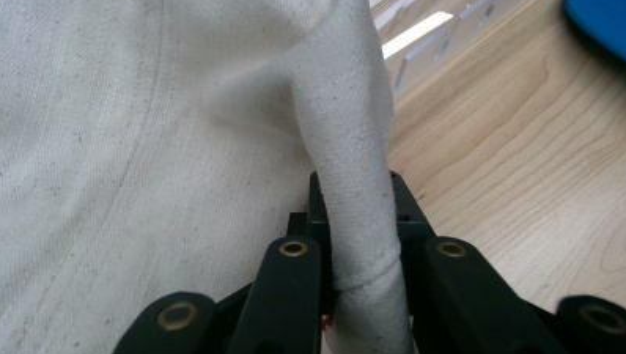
Q1. Between the point at (x=458, y=32) and the point at (x=592, y=93), how far is it?
Options: 19.3 cm | 10.7 cm
A1. 10.7 cm

Q2. Between the point at (x=471, y=73) and the point at (x=390, y=241), how far is it?
Options: 21.1 cm | 10.2 cm
A2. 21.1 cm

Q3. Between the point at (x=494, y=121) and the point at (x=44, y=345), how far is it?
Options: 16.6 cm | 31.7 cm | 4.5 cm | 8.7 cm
A3. 31.7 cm

Q4. what depth is the point at (x=471, y=73) at
Options: 16.7 cm | 24.3 cm
A4. 24.3 cm

Q5. How far away from the viewer does the point at (x=472, y=125) sit?
Options: 13.7 cm | 40.6 cm | 23.6 cm | 70.0 cm
A5. 23.6 cm

Q6. How far back from the lens is the point at (x=44, y=345)?
Options: 6.2 cm | 3.5 cm | 20.1 cm | 11.2 cm
A6. 20.1 cm

Q7. What's the extra depth of the point at (x=494, y=121) beyond the point at (x=390, y=241)?
Options: 11.3 cm | 15.8 cm | 8.1 cm | 5.8 cm
A7. 15.8 cm

